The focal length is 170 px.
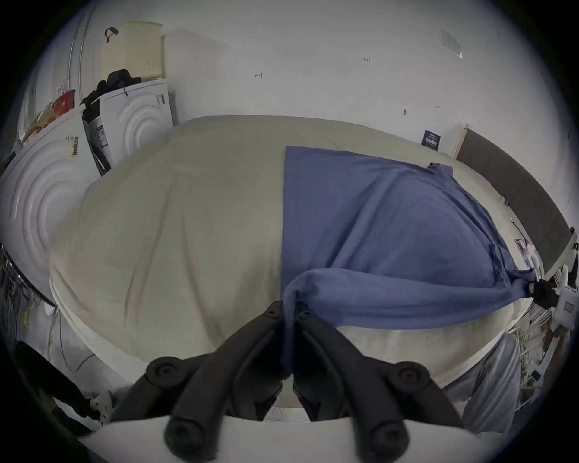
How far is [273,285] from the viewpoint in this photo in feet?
0.555

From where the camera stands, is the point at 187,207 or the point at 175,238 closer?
the point at 175,238

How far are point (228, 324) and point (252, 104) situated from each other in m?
1.178

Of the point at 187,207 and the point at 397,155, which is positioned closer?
the point at 187,207

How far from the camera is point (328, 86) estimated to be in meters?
0.770

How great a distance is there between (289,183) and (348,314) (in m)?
0.226

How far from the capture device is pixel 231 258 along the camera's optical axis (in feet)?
0.610

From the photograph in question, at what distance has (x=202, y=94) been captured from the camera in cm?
79.5

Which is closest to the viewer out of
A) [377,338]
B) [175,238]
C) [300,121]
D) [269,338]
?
[269,338]

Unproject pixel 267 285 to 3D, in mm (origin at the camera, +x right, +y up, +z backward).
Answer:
(-24, -55, -169)

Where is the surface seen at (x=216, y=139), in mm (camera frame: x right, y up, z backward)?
(-236, 300, -468)

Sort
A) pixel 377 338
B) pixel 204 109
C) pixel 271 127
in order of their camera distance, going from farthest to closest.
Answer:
pixel 204 109
pixel 271 127
pixel 377 338

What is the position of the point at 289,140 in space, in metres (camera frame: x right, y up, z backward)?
(-0.003, 0.272, -0.461)

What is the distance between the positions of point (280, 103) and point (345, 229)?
1040mm

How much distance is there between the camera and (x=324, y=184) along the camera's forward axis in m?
0.290

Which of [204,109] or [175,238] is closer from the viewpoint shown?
[175,238]

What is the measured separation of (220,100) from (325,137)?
0.851 meters

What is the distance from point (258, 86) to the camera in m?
0.787

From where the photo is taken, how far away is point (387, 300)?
137 millimetres

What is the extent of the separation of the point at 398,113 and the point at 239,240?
1.287 meters

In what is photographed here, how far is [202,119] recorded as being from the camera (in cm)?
79.4

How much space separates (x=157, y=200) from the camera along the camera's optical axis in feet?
0.809

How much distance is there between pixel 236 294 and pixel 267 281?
0.114ft
